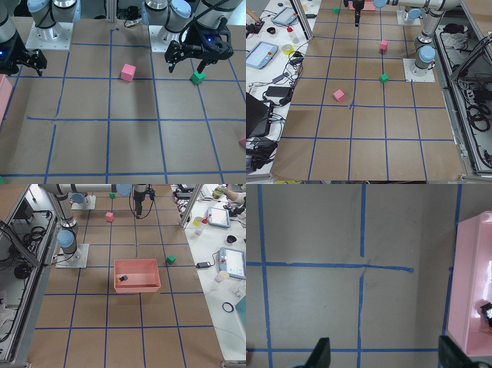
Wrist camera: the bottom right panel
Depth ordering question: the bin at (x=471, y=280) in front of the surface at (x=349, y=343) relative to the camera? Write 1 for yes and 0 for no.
1

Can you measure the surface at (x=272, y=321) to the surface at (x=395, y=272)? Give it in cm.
approx 34.7 cm

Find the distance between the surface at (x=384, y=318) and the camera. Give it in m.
It's roughly 0.485 m from the lens.

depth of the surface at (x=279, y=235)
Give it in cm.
Looks like 43.0 cm.

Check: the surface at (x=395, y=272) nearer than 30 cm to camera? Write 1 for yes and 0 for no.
0

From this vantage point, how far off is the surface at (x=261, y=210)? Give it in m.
It's roughly 0.418 m from the lens.

